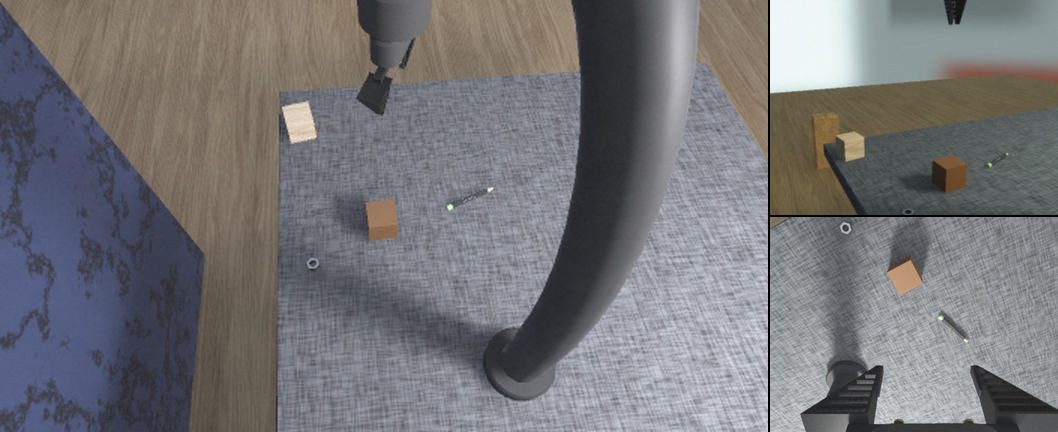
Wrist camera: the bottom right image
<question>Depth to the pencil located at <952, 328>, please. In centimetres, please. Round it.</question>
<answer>45 centimetres, roughly.</answer>
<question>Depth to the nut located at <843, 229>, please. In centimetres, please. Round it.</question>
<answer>37 centimetres, roughly.</answer>
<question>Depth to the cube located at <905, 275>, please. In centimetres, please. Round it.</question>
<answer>36 centimetres, roughly.</answer>
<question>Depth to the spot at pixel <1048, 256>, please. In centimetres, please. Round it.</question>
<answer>39 centimetres, roughly.</answer>
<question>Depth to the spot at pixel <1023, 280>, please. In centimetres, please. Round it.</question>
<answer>41 centimetres, roughly.</answer>
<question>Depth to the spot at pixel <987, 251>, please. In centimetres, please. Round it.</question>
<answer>39 centimetres, roughly.</answer>
